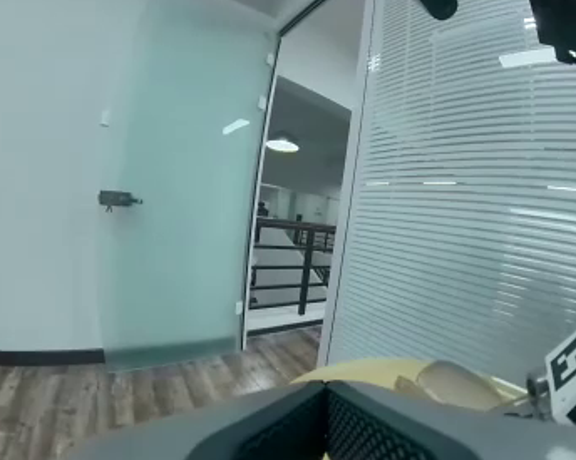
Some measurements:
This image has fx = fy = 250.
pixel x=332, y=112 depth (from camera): 234 cm
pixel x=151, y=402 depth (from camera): 108 cm
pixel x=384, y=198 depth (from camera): 77 cm
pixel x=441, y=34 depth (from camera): 61 cm
